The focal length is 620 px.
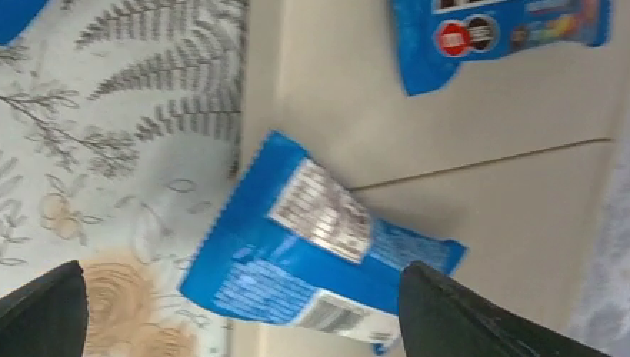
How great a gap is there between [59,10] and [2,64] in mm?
25

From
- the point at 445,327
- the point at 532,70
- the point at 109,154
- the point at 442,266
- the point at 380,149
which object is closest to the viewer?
the point at 445,327

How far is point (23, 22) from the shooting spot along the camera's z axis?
0.554 ft

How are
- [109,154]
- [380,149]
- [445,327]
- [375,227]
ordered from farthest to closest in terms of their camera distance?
[380,149] → [375,227] → [109,154] → [445,327]

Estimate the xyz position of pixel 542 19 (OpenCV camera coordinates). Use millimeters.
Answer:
(86, -61, 250)

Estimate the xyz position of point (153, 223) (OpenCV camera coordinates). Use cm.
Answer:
(-6.3, 1.7, 23.3)

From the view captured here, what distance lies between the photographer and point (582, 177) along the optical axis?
0.367m

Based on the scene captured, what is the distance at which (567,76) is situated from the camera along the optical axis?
31.9cm

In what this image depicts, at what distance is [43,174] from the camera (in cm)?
20.0

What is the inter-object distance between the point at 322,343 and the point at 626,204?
0.993 ft

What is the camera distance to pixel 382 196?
268mm

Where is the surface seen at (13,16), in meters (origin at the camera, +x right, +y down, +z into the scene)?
(-0.085, -0.046, 0.166)

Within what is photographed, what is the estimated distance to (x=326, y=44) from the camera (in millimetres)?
222

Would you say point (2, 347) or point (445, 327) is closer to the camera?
point (2, 347)

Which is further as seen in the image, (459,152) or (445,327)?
(459,152)

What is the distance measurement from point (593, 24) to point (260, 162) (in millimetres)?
172

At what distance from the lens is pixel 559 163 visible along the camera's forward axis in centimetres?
34.8

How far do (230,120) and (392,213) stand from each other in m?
0.084

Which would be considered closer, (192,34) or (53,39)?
(53,39)

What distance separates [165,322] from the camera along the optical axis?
0.251 metres

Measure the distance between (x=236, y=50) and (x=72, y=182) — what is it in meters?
0.077

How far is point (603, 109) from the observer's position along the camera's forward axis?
35.4cm

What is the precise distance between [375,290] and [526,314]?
0.181 m
